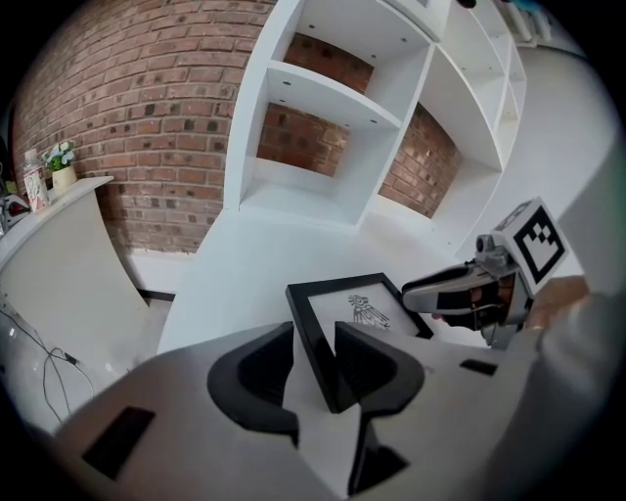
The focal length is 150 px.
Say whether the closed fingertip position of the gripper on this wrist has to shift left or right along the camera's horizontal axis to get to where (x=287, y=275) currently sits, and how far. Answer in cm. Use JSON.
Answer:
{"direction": "left", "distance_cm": 3.9}

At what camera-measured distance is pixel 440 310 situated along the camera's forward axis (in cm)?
11.9

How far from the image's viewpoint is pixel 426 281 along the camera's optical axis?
15.2 centimetres

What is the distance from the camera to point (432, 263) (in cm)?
37.7

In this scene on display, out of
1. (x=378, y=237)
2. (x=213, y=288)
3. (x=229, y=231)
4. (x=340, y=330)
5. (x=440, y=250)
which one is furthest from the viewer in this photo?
(x=440, y=250)

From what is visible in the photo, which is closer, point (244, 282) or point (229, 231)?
point (244, 282)

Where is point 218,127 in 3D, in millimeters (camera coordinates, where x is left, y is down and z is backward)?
(308, -397, -352)

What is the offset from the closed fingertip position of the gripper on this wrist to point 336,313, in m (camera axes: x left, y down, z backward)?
(-0.016, 0.011, -0.028)

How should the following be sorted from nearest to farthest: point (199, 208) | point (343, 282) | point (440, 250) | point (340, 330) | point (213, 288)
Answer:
point (340, 330) → point (213, 288) → point (343, 282) → point (199, 208) → point (440, 250)

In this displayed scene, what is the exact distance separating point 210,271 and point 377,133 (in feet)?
1.360

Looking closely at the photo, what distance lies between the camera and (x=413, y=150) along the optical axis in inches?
21.95

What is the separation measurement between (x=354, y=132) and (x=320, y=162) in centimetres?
18.5

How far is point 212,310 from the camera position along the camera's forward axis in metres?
0.110

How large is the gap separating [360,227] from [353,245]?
12.3 centimetres

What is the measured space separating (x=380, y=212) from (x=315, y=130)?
43.8 centimetres

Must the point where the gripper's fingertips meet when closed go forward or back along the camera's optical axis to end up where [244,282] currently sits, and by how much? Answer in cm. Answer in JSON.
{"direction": "forward", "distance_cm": 3.6}

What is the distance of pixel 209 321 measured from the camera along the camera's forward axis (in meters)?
0.102

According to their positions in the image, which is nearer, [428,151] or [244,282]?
[244,282]

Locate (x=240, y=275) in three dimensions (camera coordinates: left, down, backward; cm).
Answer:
(8.0, 2.9, -15.1)

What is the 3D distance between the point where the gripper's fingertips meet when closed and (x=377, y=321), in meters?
0.071

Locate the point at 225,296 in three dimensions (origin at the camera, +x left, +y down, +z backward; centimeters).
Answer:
(8.3, 4.6, -12.5)

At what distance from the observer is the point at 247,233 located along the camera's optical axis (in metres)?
0.216

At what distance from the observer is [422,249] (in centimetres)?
44.9

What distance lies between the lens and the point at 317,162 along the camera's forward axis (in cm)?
51.7

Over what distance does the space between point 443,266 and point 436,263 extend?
0.036m

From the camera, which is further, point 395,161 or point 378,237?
point 395,161

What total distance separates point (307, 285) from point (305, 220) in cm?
17.7
